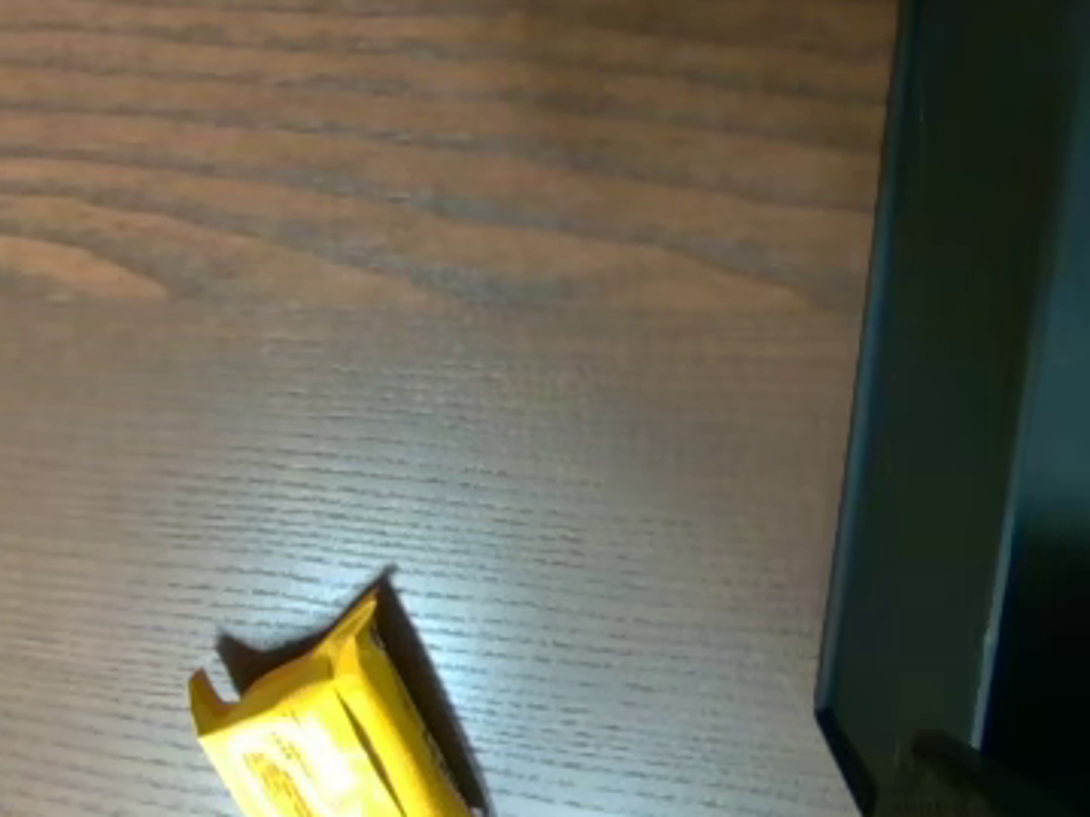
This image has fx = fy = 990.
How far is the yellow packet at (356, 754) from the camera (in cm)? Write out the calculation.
Physical size ≈ 5.1 cm
Endpoints: (234, 799), (425, 729)
Size in the image = √((425 - 234)² + (799 - 729)²) = 203 px
Depth = focal length × physical size / size in the image = 990 × 5.1 / 203 = 24.9 cm
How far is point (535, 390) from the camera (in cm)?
24.7
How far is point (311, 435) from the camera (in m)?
0.259
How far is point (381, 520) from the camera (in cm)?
26.0
